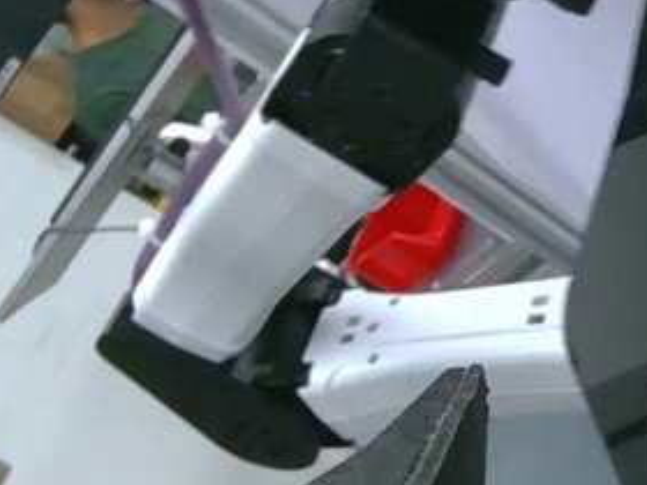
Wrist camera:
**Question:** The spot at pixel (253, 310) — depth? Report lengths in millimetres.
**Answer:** 465 mm

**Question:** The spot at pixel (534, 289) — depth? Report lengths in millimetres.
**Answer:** 446 mm

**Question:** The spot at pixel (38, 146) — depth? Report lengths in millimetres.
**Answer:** 2988 mm

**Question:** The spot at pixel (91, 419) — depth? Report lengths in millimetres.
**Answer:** 2659 mm

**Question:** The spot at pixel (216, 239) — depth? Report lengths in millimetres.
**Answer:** 432 mm

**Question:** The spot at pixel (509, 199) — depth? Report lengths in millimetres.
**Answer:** 752 mm

